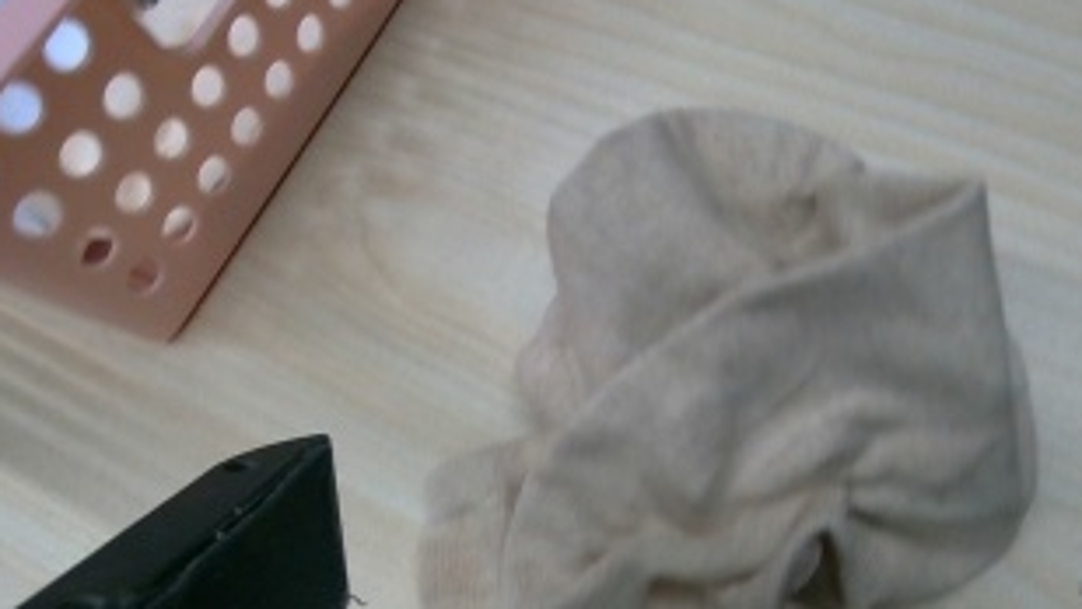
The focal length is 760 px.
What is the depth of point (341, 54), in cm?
20.8
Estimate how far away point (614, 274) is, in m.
0.175
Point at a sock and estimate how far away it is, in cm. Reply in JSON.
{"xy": [744, 428], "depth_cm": 16.2}
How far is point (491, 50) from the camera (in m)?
0.216
